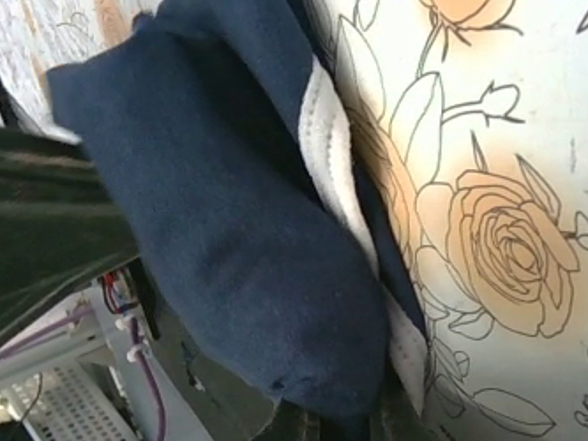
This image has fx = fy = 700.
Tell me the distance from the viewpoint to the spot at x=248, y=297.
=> 12.2 centimeters.
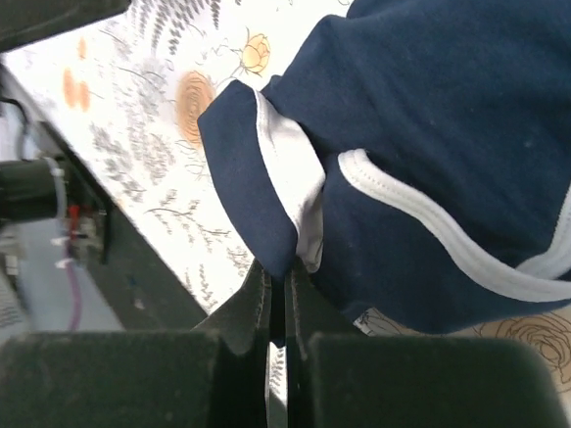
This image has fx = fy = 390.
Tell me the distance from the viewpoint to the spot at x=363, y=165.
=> 11.2 centimeters.
